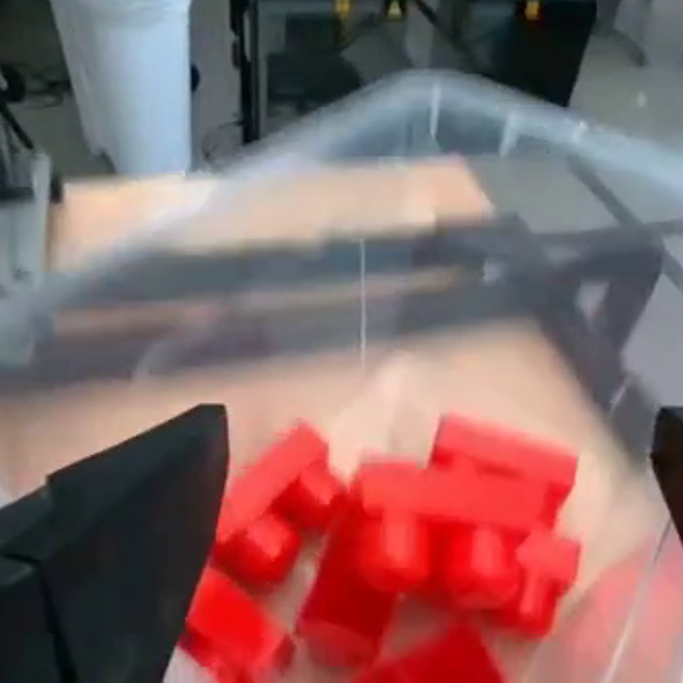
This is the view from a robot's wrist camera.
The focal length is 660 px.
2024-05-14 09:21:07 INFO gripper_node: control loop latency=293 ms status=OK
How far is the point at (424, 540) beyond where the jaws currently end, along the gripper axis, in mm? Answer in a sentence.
Along the tool axis, the point at (424, 540) sits beyond the tool tip by 104 mm.
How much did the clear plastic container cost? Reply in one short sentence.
I can't tell its price from a photo.
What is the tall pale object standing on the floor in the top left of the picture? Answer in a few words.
A white trash bin
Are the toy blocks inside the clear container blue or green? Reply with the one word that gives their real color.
Red
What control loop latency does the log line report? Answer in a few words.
293 ms
